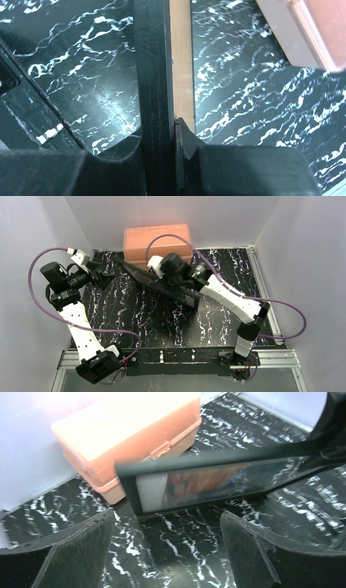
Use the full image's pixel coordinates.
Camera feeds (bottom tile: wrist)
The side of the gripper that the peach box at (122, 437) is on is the left.
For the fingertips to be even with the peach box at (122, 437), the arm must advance 29 centimetres.
